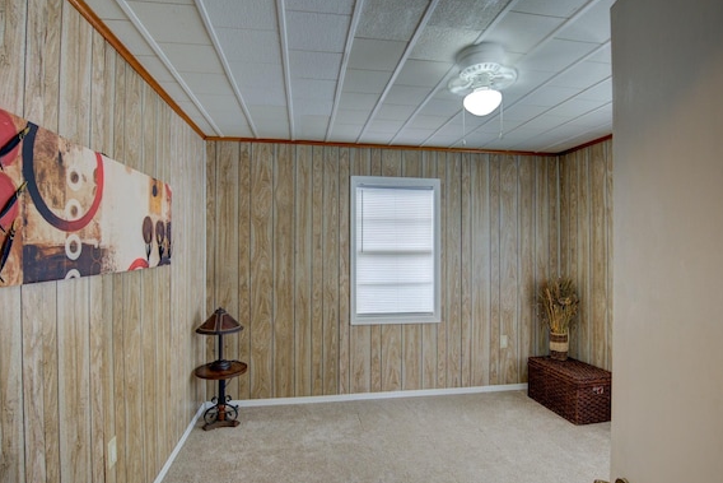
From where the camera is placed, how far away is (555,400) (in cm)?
339

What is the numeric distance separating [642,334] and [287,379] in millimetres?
3188

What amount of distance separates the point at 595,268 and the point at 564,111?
5.29 ft

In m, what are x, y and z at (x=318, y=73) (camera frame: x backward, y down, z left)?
(-2.12, -0.94, 0.24)

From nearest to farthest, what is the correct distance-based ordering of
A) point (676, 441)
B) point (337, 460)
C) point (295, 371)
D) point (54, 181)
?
1. point (676, 441)
2. point (54, 181)
3. point (337, 460)
4. point (295, 371)

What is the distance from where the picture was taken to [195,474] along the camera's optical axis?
2.39 meters

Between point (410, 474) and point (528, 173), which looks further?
point (528, 173)

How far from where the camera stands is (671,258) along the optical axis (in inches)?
29.9

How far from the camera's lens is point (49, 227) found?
128 cm

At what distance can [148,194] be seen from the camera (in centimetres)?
211

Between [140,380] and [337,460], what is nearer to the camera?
[140,380]

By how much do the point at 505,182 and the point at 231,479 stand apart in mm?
3538

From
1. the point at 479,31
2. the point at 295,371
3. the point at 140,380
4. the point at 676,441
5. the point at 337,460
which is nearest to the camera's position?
the point at 676,441

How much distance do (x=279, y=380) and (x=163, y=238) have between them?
184cm

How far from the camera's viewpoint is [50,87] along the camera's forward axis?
1.34 m

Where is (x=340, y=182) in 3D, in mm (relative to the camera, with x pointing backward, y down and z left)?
(-3660, -568, 210)

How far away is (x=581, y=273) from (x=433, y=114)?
2.27 m

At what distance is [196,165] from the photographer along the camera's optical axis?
3.19m

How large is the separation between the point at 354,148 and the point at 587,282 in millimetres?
2598

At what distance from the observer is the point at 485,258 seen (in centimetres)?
392

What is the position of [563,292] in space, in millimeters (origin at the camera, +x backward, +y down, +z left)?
(-3805, 509, -2007)

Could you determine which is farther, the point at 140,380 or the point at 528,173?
the point at 528,173

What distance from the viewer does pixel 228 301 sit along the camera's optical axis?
3453 millimetres
